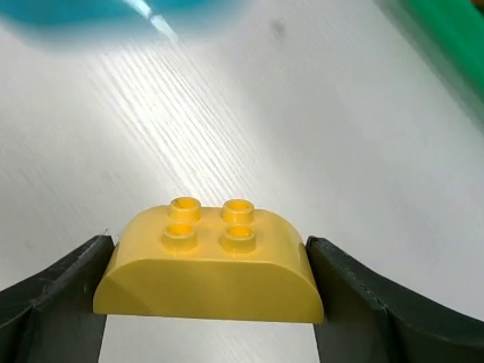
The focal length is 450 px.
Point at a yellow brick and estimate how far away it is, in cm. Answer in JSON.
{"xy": [190, 260], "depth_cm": 11.6}
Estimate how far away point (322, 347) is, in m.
0.12
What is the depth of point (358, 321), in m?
0.09
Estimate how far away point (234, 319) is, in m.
0.12
